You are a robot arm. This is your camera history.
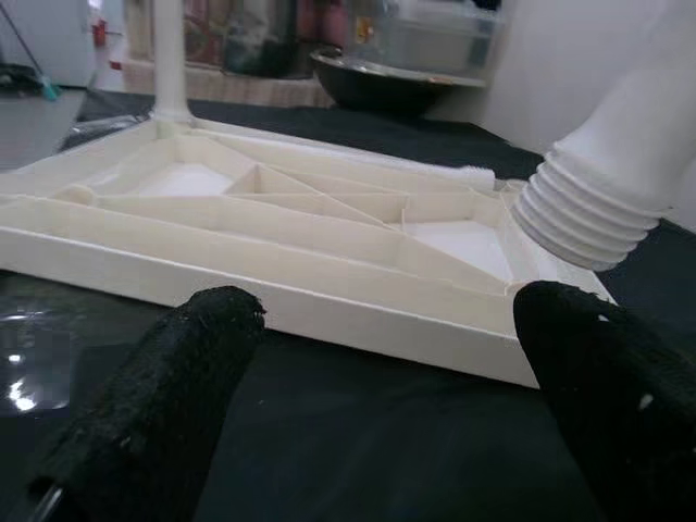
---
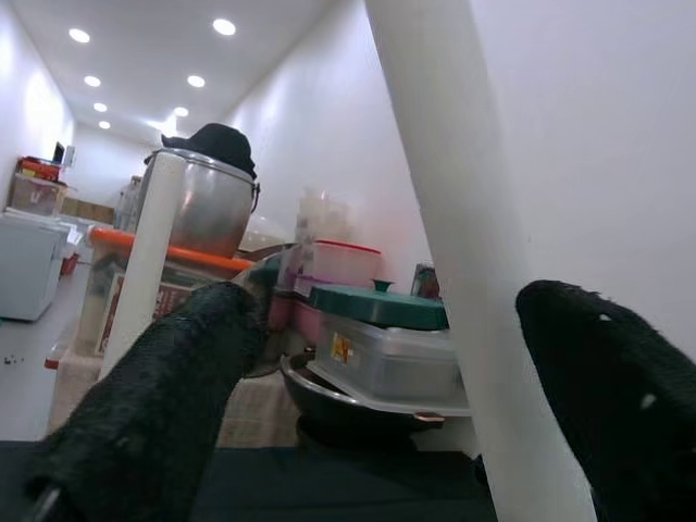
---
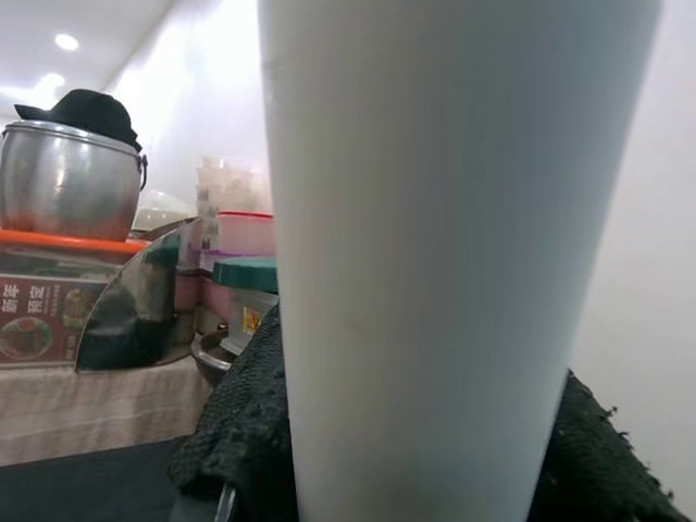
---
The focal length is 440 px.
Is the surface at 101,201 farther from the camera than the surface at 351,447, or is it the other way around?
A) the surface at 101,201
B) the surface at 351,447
A
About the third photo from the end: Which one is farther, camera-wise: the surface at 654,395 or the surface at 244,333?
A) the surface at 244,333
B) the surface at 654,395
A
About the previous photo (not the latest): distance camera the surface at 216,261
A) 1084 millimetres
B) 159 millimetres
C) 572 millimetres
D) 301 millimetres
A
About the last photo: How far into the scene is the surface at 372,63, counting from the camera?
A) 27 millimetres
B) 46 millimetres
B
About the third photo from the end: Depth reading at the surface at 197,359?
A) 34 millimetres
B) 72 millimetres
B
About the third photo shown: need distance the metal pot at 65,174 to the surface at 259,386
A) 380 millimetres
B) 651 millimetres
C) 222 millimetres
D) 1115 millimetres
D
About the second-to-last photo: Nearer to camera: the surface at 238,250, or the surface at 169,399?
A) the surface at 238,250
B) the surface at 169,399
B
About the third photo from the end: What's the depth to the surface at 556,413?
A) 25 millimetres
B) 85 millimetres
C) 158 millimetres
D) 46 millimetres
B
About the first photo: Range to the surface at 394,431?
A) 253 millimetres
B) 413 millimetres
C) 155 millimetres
A
